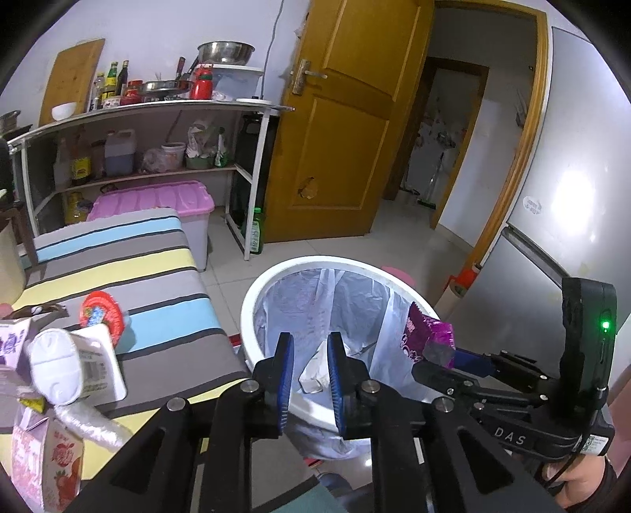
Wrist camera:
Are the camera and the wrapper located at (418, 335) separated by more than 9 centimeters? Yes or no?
yes
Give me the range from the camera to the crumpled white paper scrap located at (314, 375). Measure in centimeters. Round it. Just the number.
35
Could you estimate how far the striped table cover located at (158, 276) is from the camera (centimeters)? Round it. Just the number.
24
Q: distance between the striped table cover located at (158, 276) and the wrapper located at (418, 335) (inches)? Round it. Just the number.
11
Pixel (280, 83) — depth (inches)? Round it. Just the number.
41
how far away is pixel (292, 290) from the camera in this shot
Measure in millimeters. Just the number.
325
